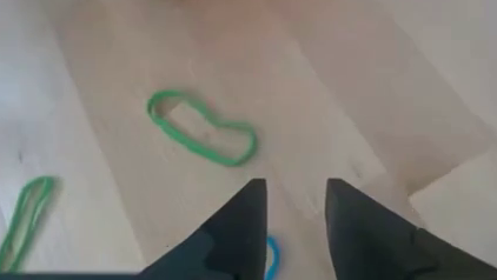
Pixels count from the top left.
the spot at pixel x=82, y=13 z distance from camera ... 28.3 cm
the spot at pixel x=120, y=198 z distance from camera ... 23.8 cm
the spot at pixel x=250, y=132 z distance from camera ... 21.3 cm
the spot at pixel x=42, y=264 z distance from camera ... 25.2 cm
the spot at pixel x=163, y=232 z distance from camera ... 22.3 cm
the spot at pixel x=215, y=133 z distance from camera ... 22.2 cm
